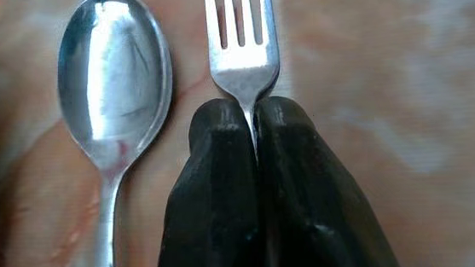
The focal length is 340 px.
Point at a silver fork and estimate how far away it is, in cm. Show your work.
Position in the image: (244, 70)
Edges: (209, 47), (277, 40)
Size in the image = √((277 - 209)² + (47 - 40)²) = 68 px
Real size ≈ 2.5 cm
Distance = focal length · real size / size in the image = 340 · 2.5 / 68 = 12.5 cm
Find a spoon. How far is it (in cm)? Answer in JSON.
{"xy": [115, 81], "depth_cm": 11.2}
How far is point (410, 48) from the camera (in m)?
0.110
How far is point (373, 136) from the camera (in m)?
0.103
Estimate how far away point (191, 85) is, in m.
0.121
